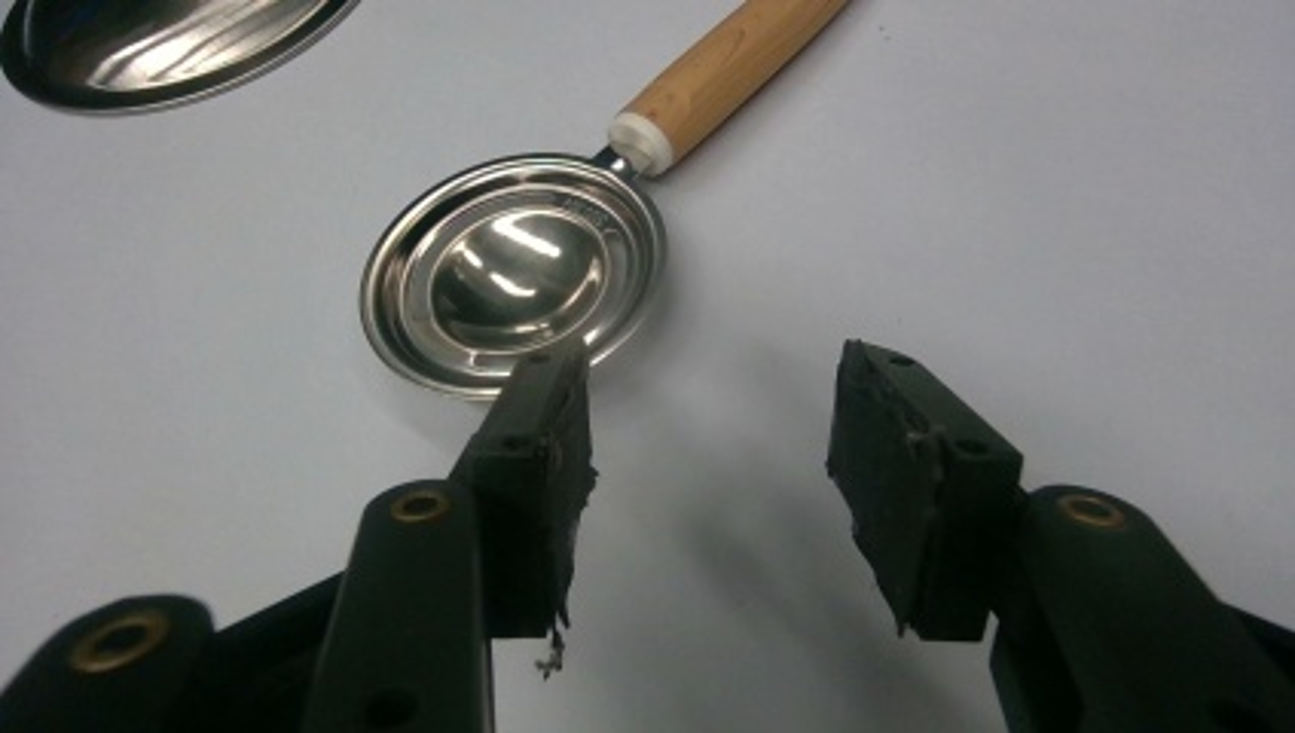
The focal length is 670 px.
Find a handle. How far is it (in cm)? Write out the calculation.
Position in the image: (734, 59)
Opposite edges: (701, 41), (750, 96)
Span in the image = sqrt((750 - 701)^2 + (96 - 41)^2) = 74 px
Actual span: about 2.0 cm
Depth = focal length * actual span / span in the image = 670 * 2.0 / 74 = 18.1 cm
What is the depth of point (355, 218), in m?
0.19
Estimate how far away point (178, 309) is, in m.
0.18
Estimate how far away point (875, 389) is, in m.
0.09
